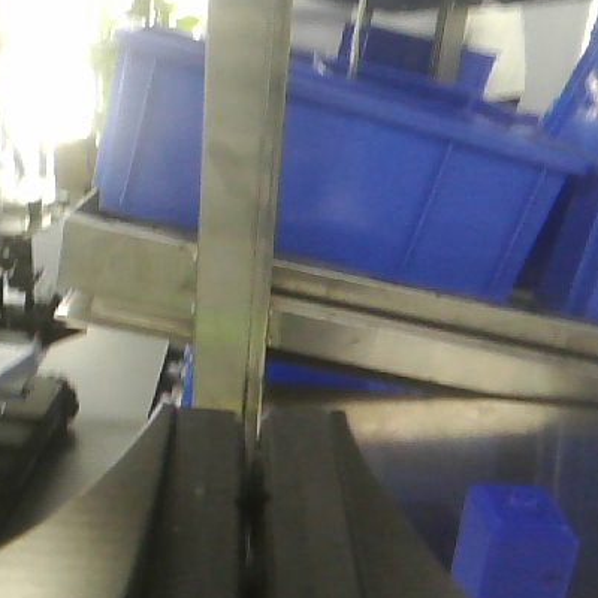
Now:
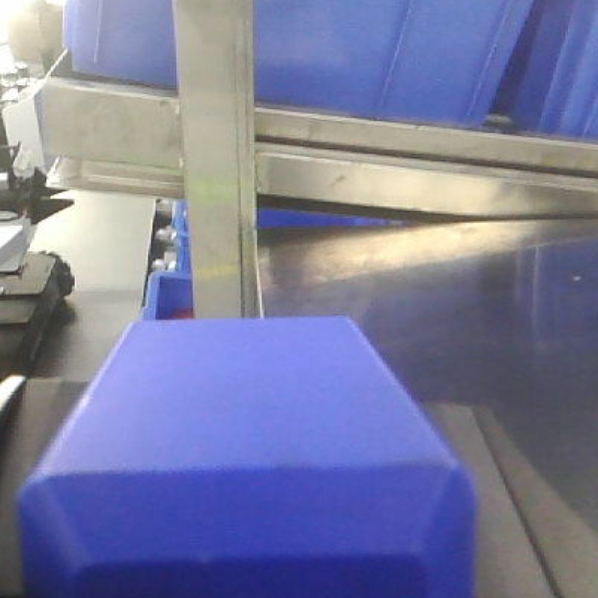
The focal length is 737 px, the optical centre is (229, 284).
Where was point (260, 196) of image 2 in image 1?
[271, 349]
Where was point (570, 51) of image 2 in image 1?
[597, 238]
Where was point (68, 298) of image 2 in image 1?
[68, 425]
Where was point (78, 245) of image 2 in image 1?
[89, 373]
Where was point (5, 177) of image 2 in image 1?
[23, 300]
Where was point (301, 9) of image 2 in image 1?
[329, 171]
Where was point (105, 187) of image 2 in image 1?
[114, 323]
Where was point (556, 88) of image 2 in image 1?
[583, 273]
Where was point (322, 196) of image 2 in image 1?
[335, 356]
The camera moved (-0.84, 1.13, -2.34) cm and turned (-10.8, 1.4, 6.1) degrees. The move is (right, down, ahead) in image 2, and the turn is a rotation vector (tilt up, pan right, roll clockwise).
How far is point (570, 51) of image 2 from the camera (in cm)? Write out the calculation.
In image 1: (597, 238)
Lens distortion: small
With the camera's turn undone = (597, 238) rotated by (10.8, -1.4, -6.1) degrees = (573, 57)
Parallax in y = 57 - 51 = 6 px, too small to triangulate
Estimated depth ≈ 69.6 cm
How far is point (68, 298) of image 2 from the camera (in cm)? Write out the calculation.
In image 1: (68, 425)
Lens distortion: small
With the camera's turn undone = (68, 425) rotated by (10.8, -1.4, -6.1) degrees = (61, 302)
Parallax in x = 61 - 68 = -7 px, too small to triangulate
Estimated depth ≈ 187.5 cm
